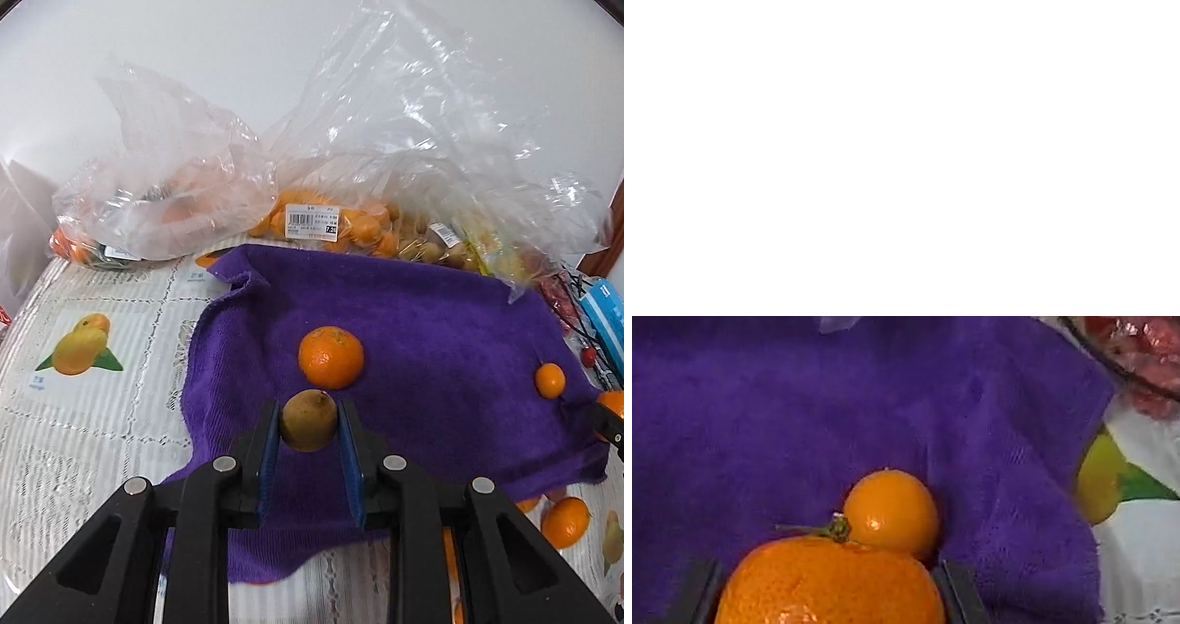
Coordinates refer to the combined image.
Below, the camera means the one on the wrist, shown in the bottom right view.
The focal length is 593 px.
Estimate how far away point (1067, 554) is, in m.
0.157
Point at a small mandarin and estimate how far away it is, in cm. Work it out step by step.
Location: (894, 514)
Opposite edges: (846, 498), (941, 523)
Apparent size = √((941 − 846)² + (523 − 498)²) = 98 px
Real size ≈ 3.2 cm
Depth = focal length × real size / apparent size = 593 × 3.2 / 98 = 19.4 cm
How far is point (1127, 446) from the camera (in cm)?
23.3
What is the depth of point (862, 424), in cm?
24.7
